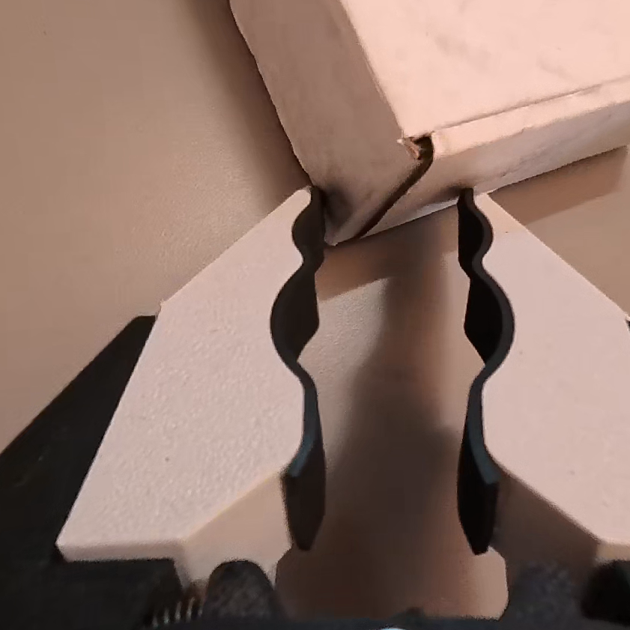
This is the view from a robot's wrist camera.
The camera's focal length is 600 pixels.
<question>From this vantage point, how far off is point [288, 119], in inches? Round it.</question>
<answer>Point [288, 119] sits about 6 inches away.</answer>
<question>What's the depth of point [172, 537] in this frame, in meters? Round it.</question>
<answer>Close to 0.07 meters.</answer>
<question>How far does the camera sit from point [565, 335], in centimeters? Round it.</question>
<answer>Its depth is about 9 centimeters.</answer>
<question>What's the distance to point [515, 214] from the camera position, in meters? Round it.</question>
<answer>0.17 meters, roughly.</answer>
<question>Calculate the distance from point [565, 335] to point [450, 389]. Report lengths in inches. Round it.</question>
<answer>~3 inches</answer>
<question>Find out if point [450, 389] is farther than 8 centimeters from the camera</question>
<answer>yes</answer>
